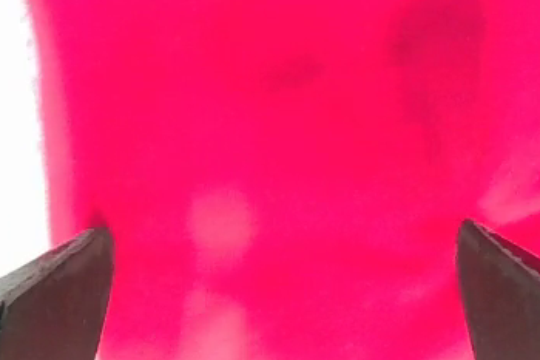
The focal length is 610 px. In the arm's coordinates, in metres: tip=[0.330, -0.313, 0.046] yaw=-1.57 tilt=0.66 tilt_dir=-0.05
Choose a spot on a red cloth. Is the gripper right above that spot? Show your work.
Red cloth: pixel (346, 25)
Where the gripper would land: (280, 238)
Error right in the picture ≈ 0.015 m
Error up in the picture ≈ 0.052 m
Picture right, in the arm's axes = (cos(yaw), sin(yaw)) = (cos(-1.57), sin(-1.57)) = (0.001, -1.000)
Picture up, in the arm's axes = (-sin(yaw), cos(yaw)) = (1.000, 0.001)
Move = error right * picture right + error up * picture up = 0.015 * (0.001, -1.000) + 0.052 * (1.000, 0.001) = (0.052, -0.015) m
New position = tip + move = (0.330, -0.313) + (0.052, -0.015) = (0.382, -0.328) m
Length of the move = sqrt(0.052^2 + (-0.015)^2) = 0.054 m
Lined up (within 0.02 m)? 0.054 >= 0.02, so no
